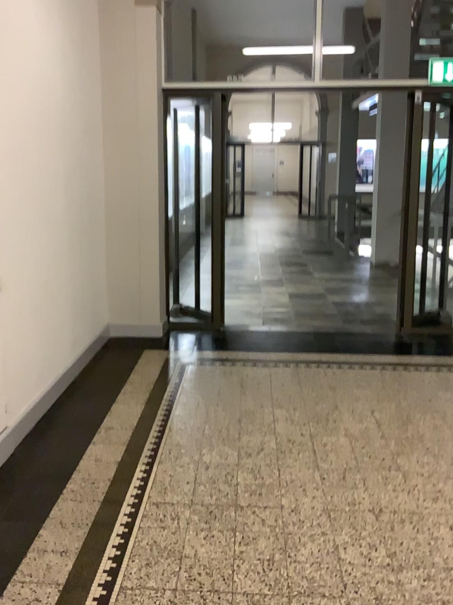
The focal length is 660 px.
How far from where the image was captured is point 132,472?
3.20 metres

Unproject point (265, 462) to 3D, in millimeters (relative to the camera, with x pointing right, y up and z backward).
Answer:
(192, -787, -3321)

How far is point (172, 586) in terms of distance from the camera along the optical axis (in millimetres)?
2379

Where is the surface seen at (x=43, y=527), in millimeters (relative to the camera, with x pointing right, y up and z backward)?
(-744, -910, -2720)

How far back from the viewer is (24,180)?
3.60 meters

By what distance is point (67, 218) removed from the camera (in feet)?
15.0

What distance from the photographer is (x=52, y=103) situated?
4.16m

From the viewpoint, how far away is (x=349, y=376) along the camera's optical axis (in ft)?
15.0

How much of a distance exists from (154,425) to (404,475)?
1.36 m

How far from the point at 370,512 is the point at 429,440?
85 cm

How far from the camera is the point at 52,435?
3.63 meters

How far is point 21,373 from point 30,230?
2.62ft

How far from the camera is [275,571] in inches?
97.5

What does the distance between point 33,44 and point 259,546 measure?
2.96 metres

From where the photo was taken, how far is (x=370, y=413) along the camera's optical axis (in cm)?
394

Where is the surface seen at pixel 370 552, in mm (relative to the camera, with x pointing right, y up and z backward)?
(546, -945, -2586)
